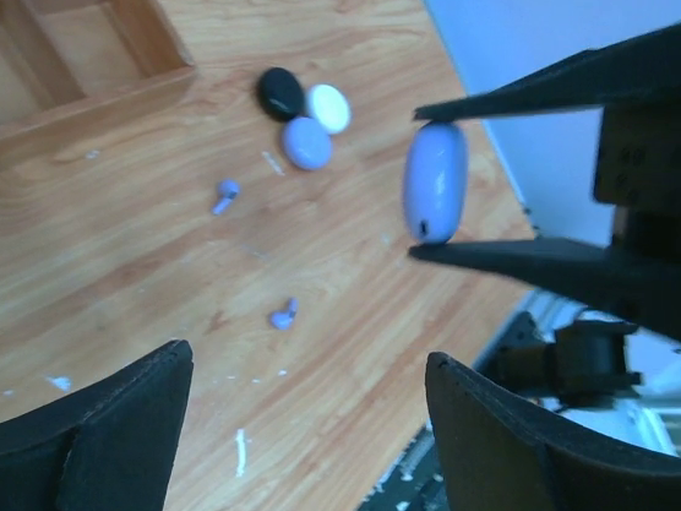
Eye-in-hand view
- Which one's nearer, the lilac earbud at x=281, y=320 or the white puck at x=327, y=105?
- The lilac earbud.
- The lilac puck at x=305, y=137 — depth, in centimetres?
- 43.4 cm.
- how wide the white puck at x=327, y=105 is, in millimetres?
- 50 mm.
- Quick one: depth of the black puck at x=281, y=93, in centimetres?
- 42.9 cm.
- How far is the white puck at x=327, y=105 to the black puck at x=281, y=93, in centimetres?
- 5.4 cm.
